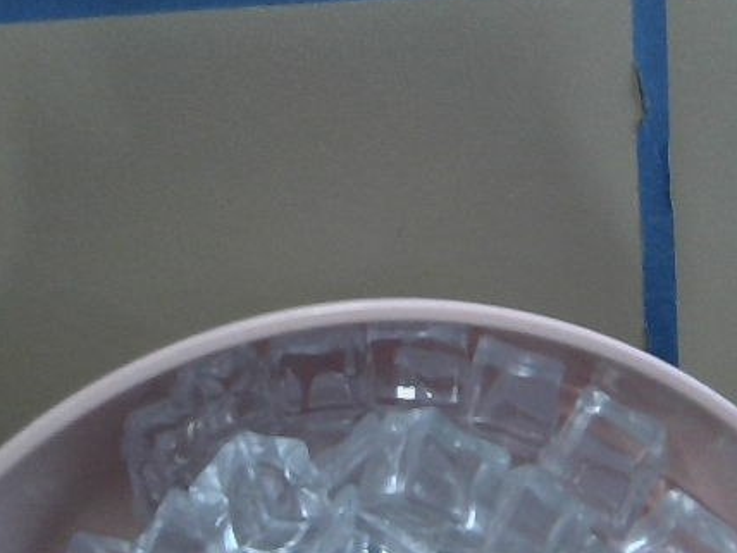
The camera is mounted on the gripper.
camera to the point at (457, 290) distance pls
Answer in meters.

0.234 m

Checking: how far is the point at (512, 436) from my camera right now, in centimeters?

18.0 cm

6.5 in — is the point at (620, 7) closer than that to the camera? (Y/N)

N

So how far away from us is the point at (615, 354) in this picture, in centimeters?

13.6 cm

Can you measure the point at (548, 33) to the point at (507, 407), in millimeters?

109 mm

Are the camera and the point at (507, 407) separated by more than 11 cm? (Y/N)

Y

